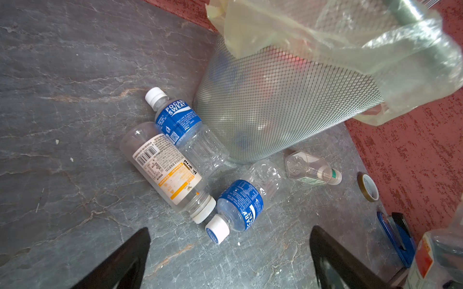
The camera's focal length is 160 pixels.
What's the distance between the gripper's fingertips and the bin @ (288, 100)? -> 0.151 m.
